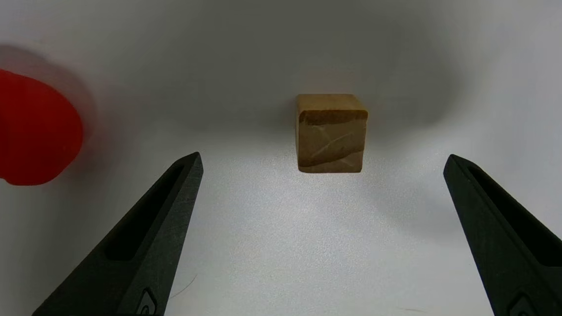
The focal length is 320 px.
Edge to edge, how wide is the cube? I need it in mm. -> 27
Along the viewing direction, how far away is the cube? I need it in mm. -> 120
